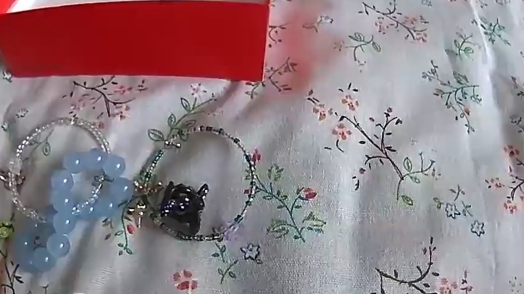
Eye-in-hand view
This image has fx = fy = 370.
<question>narrower than 0.04 m, the black charm at pixel column 179, row 210?
Options: No | Yes</question>
<answer>Yes</answer>
<question>Work out whether the floral bedspread at pixel column 458, row 121 or the black charm at pixel column 179, row 210 is the more distant one.
Options: the floral bedspread | the black charm</question>
<answer>the floral bedspread</answer>
